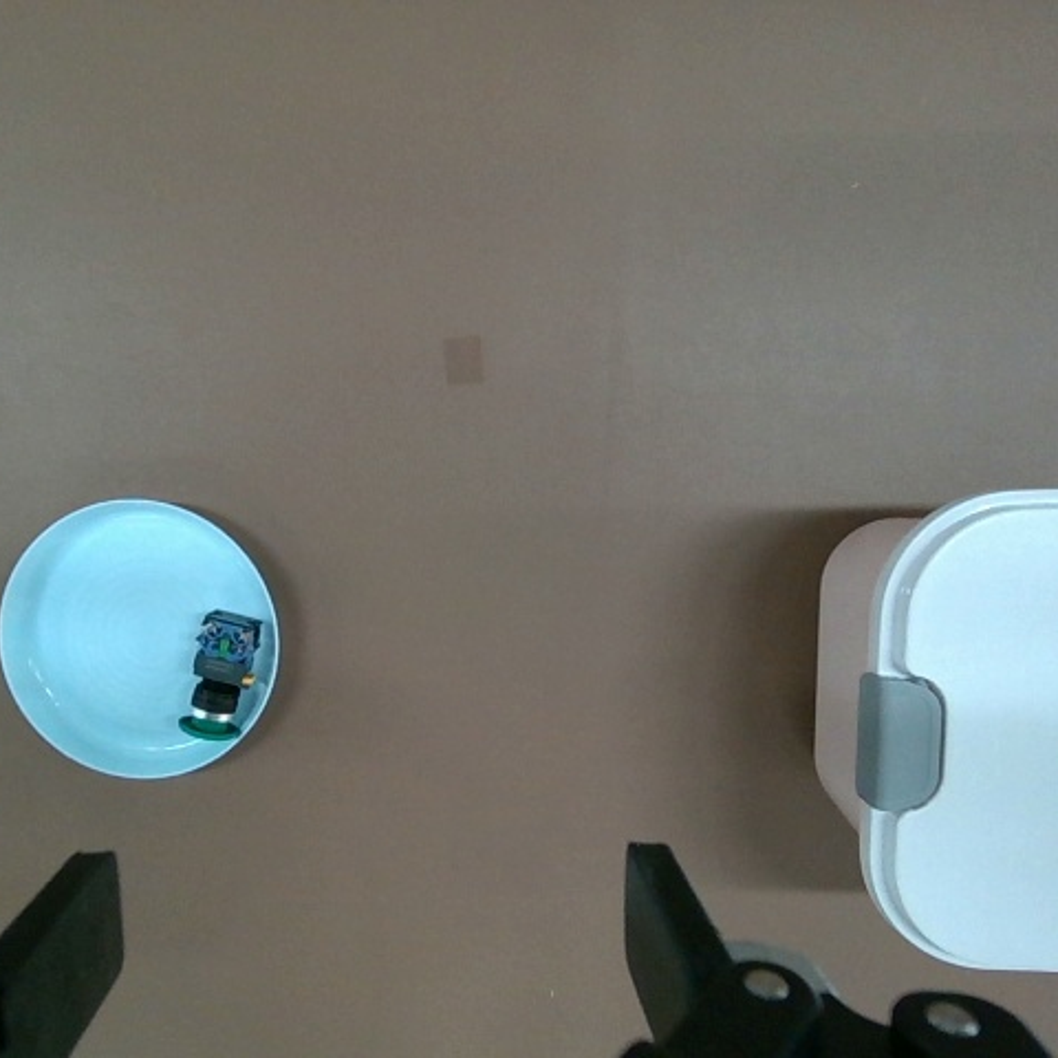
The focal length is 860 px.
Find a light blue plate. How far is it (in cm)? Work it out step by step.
Position in the image: (109, 596)
Edges: (137, 501), (137, 776)
Span in pixels = 776 - 501 = 275 px
Real span ≈ 18.2 cm
Distance from the camera = focal length · real span / span in pixels = 860 · 18.2 / 275 = 56.9 cm
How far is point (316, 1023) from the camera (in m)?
0.59
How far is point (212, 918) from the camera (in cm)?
59.0
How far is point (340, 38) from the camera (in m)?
0.52
